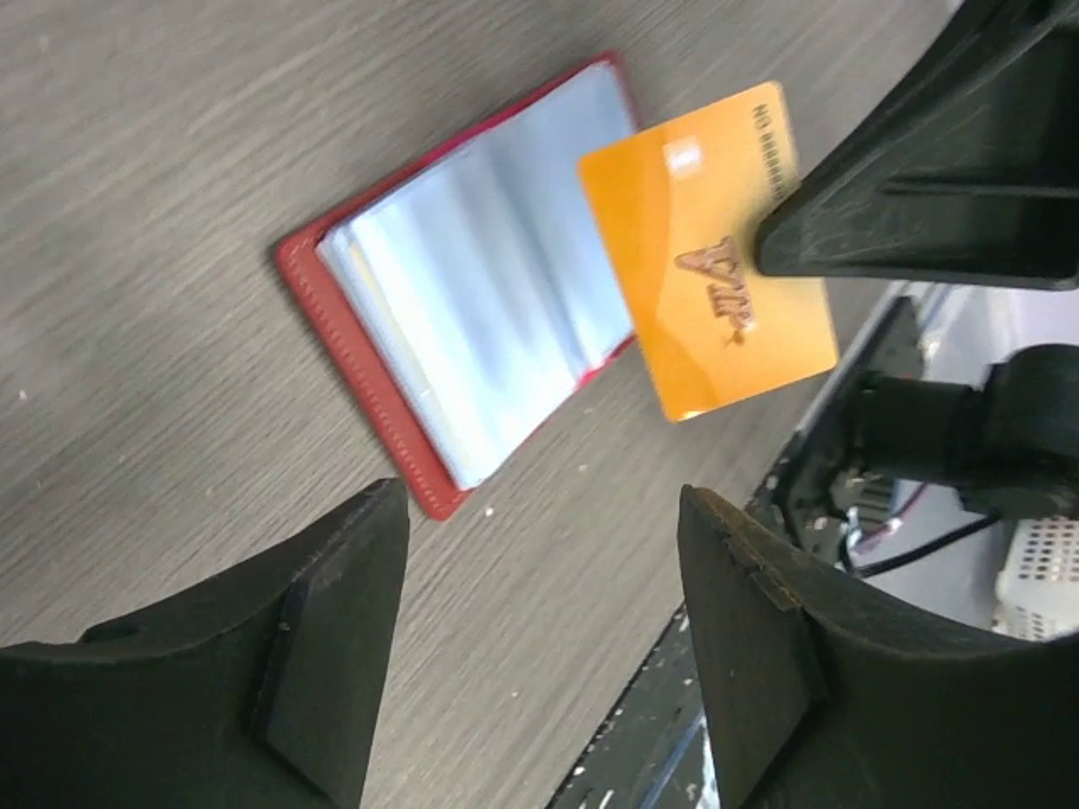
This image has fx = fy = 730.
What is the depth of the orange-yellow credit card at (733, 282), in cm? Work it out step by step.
Actual size ≈ 7.9 cm
Endpoints: (675, 121), (772, 389)
Size in pixels = √((772 − 675)² + (389 − 121)²) = 285 px
Distance = focal length × actual size ÷ size in pixels = 730 × 7.9 ÷ 285 = 20.2 cm
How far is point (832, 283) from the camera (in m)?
0.431
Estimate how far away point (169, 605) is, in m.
0.083
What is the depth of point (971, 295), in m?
0.609
